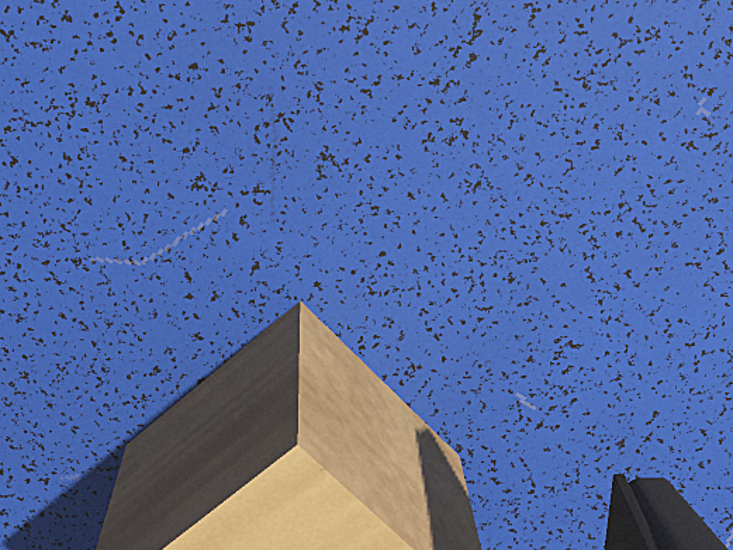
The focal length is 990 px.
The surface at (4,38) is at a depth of 149 millimeters.
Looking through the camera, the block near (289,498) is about 134 millimeters away.
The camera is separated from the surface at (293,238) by 165 millimeters.
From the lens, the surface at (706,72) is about 157 millimeters away.
